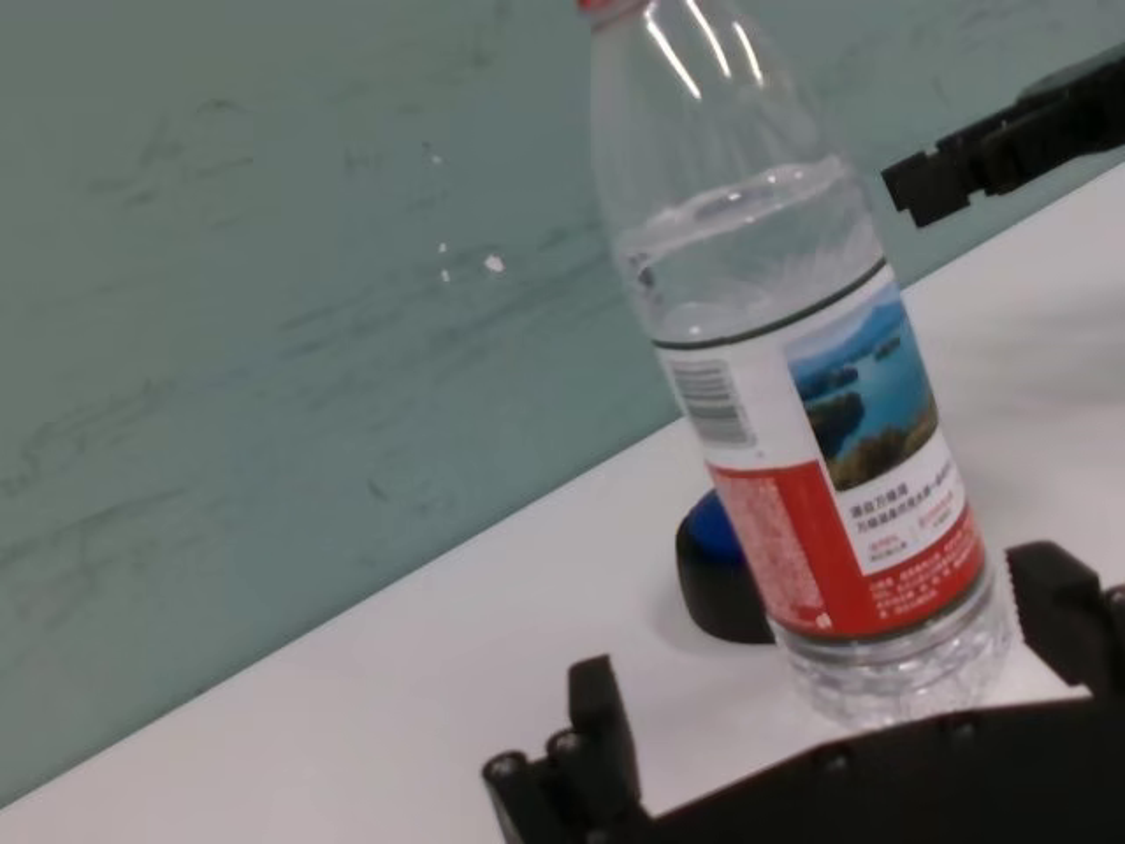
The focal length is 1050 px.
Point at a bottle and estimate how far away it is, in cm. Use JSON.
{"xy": [747, 254], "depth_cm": 24.8}
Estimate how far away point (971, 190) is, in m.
0.339
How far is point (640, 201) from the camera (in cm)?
25.8
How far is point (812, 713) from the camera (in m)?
0.319
